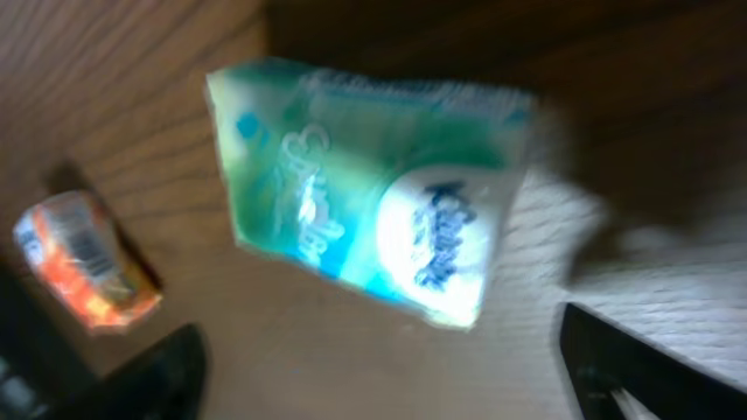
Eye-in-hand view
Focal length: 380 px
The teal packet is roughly 1.9 inches across.
